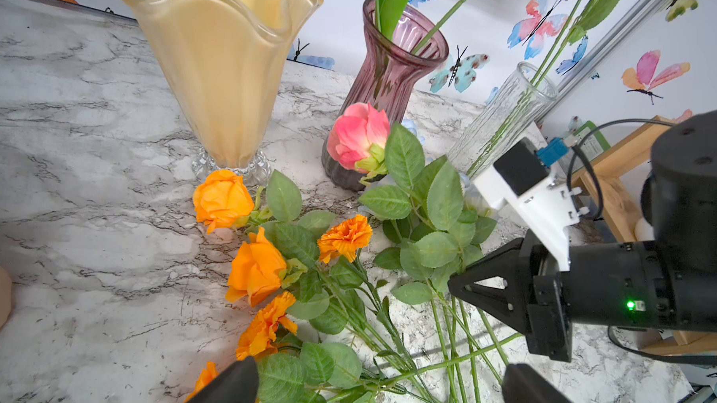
Relative to the orange rose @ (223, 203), the creamy yellow vase @ (221, 30) in camera depth is closer.
When the orange marigold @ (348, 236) and the purple vase @ (392, 69) are compared, the object farther from the robot's fingertips is the purple vase.
Horizontally in the image, the orange rose is, relative to the purple vase @ (392, 69), to the left.
